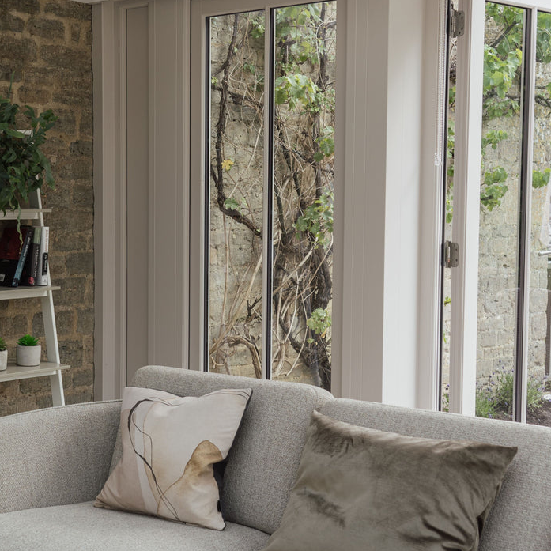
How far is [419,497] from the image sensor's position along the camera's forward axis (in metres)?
2.32

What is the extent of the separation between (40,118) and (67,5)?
2.44ft

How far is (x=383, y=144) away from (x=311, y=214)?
496 millimetres

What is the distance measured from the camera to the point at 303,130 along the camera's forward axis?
415cm

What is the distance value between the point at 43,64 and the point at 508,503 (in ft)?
10.3

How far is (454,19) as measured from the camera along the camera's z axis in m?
3.94

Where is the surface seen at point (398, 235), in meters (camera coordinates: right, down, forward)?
(0.48, -0.15, 3.90)

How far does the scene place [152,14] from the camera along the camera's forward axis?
4.57 metres

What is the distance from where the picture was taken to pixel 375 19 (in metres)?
3.84

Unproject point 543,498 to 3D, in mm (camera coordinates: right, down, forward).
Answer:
(619, 515, 2308)

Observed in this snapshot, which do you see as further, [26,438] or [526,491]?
[26,438]

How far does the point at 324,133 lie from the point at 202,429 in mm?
1679

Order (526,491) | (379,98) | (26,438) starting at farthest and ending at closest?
(379,98)
(26,438)
(526,491)

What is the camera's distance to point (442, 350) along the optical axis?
13.3 ft

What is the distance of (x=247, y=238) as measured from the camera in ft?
14.4

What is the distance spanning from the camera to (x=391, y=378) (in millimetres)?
3911

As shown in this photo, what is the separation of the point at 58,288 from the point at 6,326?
0.42 m

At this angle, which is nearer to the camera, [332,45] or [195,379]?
[195,379]

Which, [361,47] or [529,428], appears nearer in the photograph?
[529,428]

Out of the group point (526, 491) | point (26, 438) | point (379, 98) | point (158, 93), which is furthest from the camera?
point (158, 93)

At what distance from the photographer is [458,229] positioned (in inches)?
156

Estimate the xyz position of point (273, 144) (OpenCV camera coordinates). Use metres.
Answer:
(-0.01, -0.56, 4.26)

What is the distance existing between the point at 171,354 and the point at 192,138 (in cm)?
101
